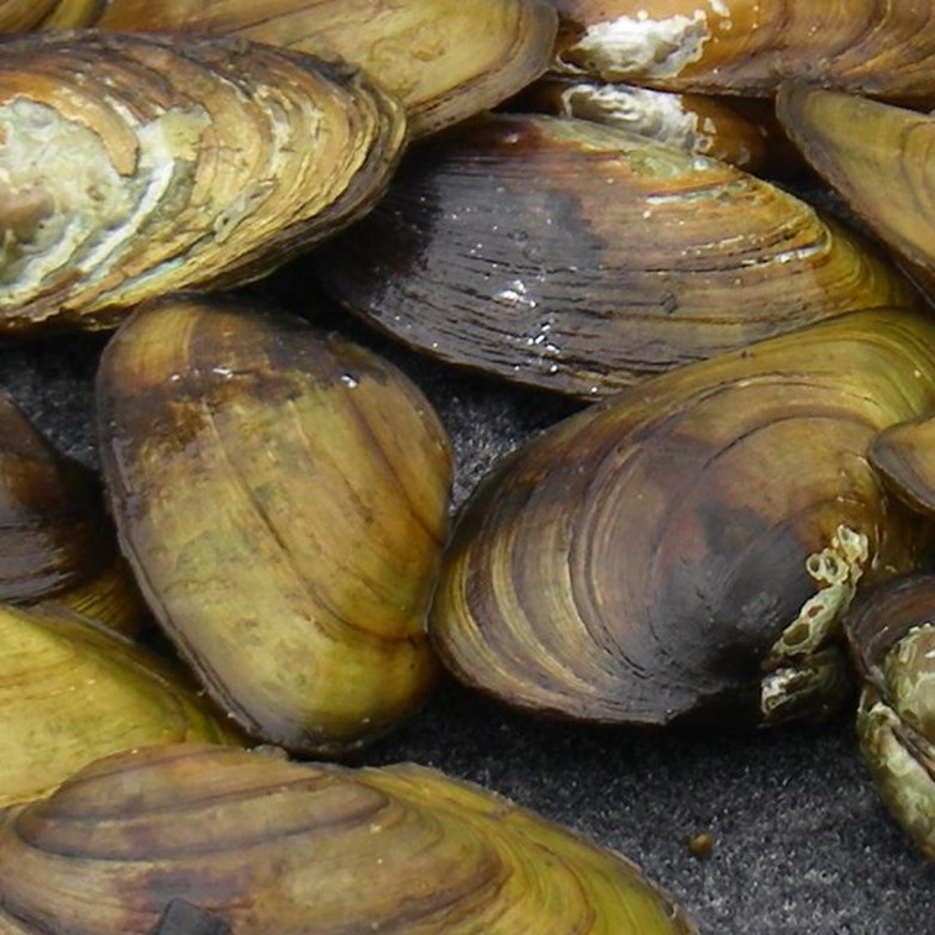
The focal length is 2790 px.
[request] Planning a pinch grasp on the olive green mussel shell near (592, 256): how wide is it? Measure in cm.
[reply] about 4.3 centimeters
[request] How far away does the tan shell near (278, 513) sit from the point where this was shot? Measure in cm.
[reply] about 40.5 centimeters
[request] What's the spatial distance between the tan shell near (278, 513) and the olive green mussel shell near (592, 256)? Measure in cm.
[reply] about 7.4 centimeters
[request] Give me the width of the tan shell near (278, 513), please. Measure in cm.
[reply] about 4.9 centimeters
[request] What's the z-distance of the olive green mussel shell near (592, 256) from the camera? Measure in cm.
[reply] about 44.5 centimeters
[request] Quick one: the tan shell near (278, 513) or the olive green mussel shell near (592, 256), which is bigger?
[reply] the olive green mussel shell
